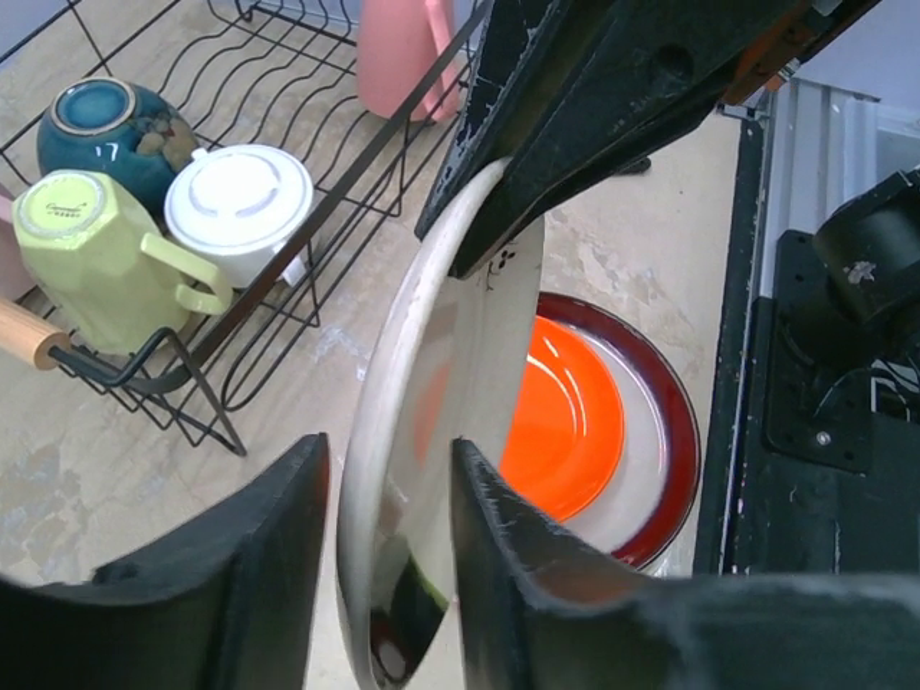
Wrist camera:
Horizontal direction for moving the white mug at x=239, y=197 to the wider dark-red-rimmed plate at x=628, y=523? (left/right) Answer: right
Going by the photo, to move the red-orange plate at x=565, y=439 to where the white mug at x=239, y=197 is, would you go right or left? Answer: left
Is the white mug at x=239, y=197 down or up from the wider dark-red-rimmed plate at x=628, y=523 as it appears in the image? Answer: up
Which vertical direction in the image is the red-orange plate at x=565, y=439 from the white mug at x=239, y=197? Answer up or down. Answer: down
